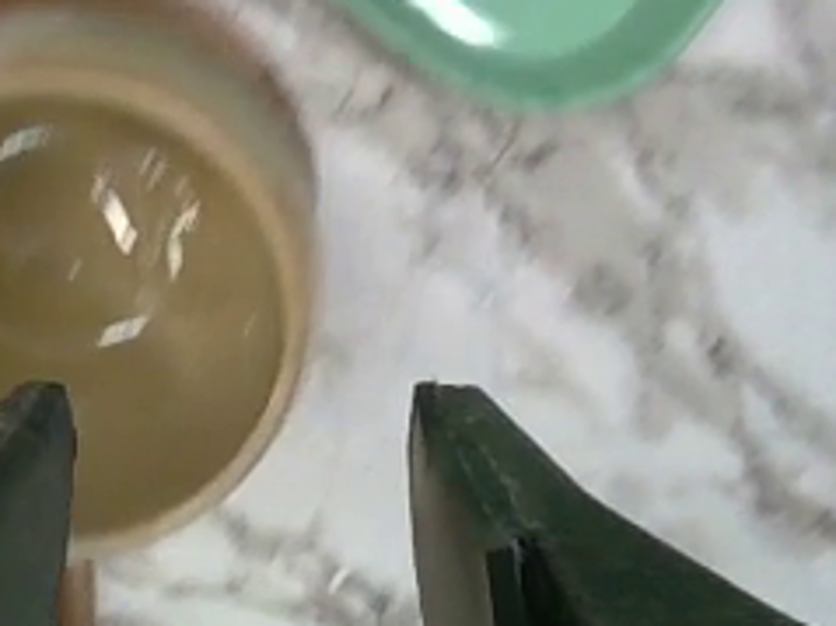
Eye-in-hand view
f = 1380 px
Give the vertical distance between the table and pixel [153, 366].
It's 29 millimetres up.
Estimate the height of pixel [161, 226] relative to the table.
Its height is 19 millimetres.
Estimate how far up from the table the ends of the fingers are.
I'd estimate 183 millimetres.
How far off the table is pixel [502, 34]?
It's 0 millimetres up.
